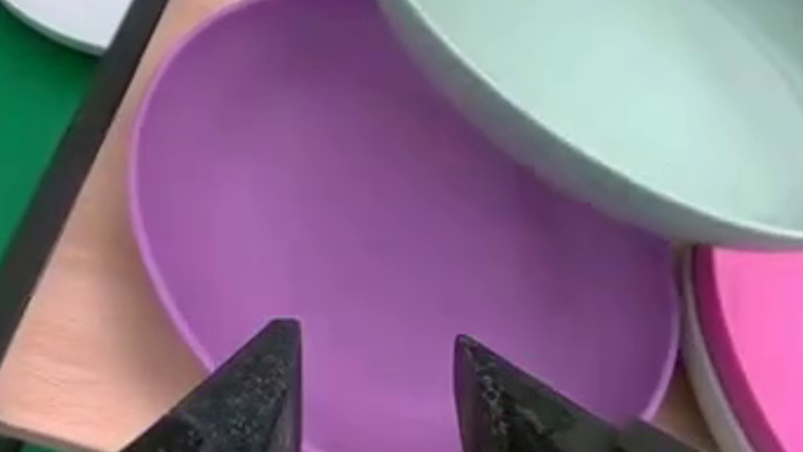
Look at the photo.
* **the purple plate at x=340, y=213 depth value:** 28cm.
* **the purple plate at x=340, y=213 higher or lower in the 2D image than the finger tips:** Higher.
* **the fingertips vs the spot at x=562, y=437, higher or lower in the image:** Higher.
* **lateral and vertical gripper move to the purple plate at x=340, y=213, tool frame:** Right by 1cm and down by 4cm.
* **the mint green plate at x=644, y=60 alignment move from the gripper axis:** Right by 11cm and up by 1cm.
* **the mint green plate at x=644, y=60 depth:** 27cm.
